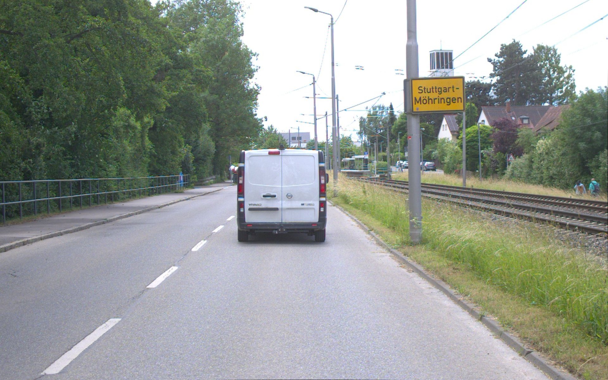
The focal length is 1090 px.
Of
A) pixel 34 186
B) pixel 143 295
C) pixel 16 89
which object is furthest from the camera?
pixel 16 89

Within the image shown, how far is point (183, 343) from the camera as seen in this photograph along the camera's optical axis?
9.63m

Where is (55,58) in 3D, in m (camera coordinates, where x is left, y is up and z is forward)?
(6.85, 3.52, 30.16)

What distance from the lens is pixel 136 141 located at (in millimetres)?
54637

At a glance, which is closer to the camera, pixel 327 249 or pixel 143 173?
pixel 327 249

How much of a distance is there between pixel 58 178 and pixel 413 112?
22308mm

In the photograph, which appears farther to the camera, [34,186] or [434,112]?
[34,186]

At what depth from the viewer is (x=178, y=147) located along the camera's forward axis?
76.6 meters

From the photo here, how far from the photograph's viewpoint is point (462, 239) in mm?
16431

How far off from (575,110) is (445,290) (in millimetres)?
62691

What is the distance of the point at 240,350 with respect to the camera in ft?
30.0

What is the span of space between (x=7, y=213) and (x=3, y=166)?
6.02 ft

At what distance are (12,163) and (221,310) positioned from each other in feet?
77.9

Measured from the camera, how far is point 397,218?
1099 inches

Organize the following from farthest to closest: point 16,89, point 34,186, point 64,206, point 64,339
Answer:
point 16,89
point 64,206
point 34,186
point 64,339

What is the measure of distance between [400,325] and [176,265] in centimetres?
725

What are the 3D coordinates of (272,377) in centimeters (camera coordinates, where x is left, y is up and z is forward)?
(22, -140, 796)

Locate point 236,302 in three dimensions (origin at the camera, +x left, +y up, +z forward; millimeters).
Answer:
(755, -1335, 12525)

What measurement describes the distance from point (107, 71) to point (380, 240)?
15328 mm

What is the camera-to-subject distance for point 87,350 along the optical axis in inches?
364

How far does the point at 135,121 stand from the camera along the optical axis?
5295cm

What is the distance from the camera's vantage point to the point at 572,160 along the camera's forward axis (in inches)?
2920

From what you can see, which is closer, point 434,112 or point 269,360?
point 269,360
